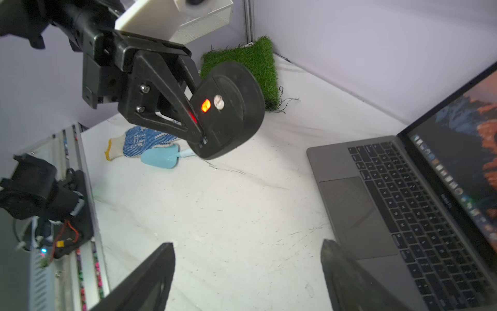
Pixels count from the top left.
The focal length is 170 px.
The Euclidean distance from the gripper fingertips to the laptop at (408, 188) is 40.4 cm.
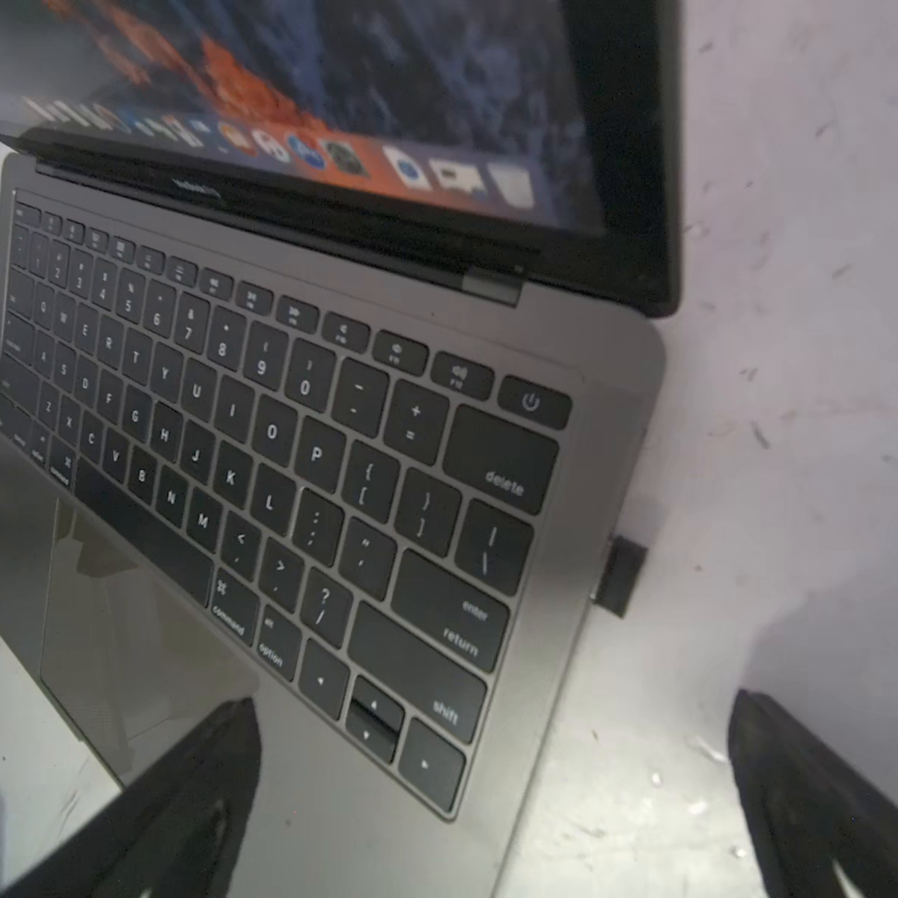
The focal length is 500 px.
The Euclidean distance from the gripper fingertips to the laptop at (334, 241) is 11.6 cm.
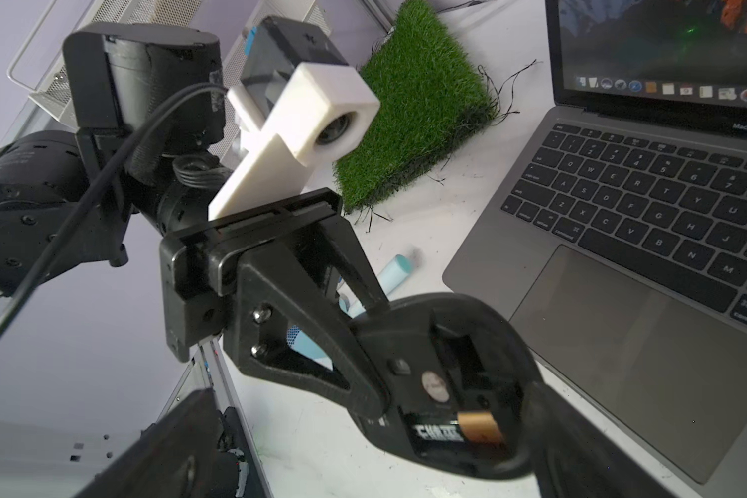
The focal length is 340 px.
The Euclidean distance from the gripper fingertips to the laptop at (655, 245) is 26.7 cm.
